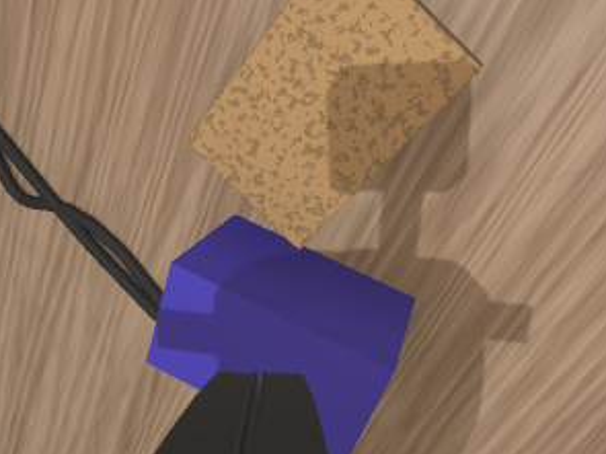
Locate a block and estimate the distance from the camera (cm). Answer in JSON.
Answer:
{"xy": [282, 323], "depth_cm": 18.2}

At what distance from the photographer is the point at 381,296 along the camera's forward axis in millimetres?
213

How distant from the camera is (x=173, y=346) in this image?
20.1cm

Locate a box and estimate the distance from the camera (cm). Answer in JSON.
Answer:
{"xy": [331, 91], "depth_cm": 18.1}

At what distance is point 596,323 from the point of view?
202 millimetres

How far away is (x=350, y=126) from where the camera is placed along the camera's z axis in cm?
18.3

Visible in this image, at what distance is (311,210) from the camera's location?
199 millimetres

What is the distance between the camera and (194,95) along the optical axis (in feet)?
0.726

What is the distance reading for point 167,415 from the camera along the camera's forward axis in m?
0.291

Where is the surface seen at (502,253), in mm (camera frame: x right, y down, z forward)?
(75, 10, 204)

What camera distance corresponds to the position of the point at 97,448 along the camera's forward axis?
1.048ft

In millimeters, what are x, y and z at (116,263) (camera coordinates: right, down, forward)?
(-90, 18, 261)
